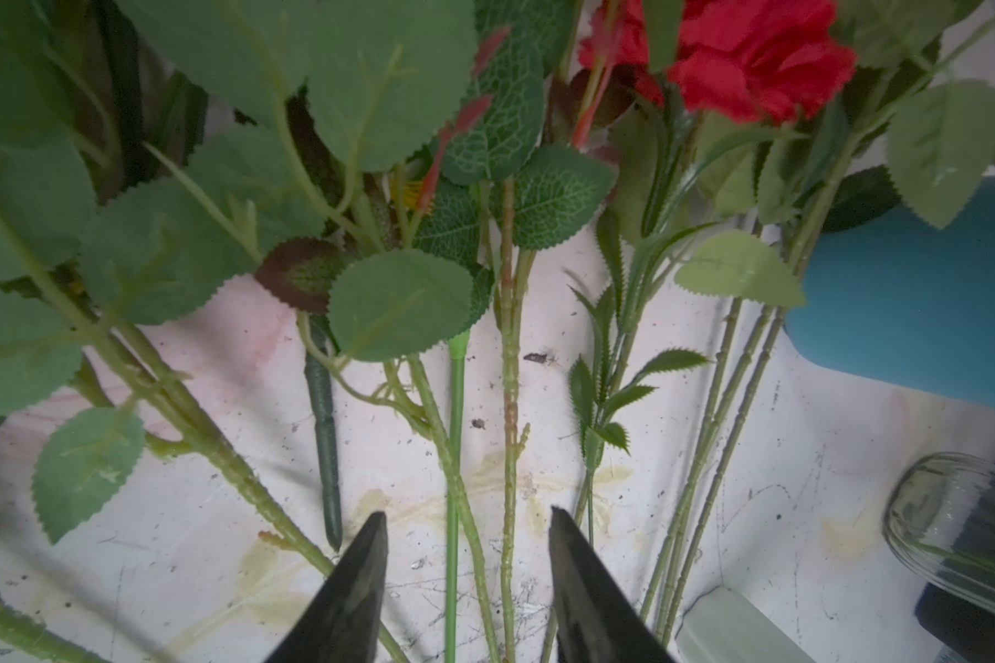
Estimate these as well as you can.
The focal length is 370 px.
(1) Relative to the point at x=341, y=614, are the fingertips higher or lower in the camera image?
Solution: higher
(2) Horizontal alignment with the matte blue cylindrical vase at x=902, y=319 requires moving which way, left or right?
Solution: right
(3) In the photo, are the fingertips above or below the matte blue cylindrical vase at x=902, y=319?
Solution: below
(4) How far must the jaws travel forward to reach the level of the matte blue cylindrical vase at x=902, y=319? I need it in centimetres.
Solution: 8.4
